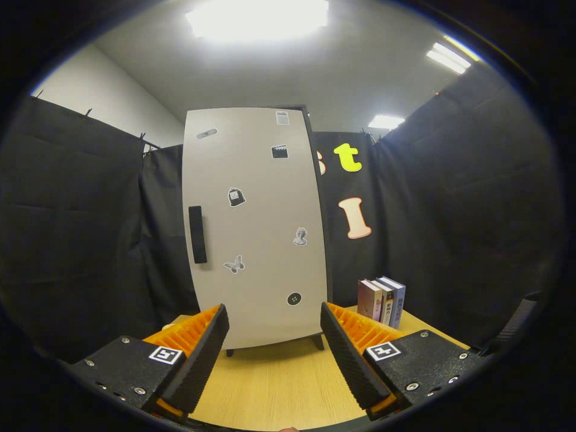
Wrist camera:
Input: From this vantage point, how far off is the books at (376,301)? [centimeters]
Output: 57.1 cm.
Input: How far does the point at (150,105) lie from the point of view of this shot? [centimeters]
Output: 132.1 cm.
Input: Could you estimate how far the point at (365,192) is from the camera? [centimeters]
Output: 134.7 cm.
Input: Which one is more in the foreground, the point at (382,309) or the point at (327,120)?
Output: The point at (382,309).
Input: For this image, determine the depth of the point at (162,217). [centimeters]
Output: 100.2 cm.
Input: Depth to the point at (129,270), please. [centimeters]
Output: 77.0 cm.
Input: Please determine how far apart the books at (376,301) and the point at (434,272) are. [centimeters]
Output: 54.4 cm.
